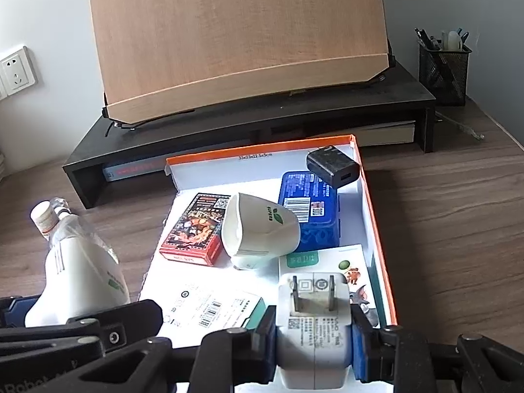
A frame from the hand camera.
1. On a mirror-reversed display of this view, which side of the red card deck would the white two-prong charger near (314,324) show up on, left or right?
left
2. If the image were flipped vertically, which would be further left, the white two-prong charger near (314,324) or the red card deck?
the red card deck
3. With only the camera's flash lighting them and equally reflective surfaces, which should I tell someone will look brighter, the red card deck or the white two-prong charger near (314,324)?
the white two-prong charger
